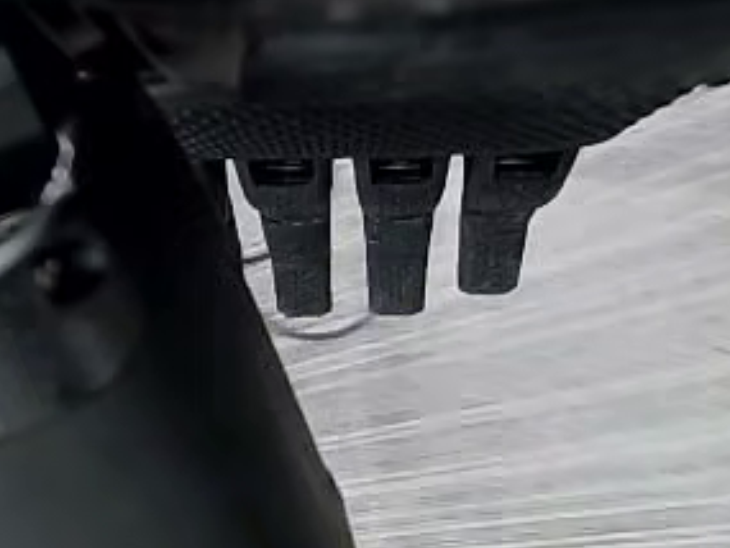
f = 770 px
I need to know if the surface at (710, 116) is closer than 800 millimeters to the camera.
yes
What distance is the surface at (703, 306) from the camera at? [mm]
589 millimeters
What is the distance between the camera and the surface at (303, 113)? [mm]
78 millimeters
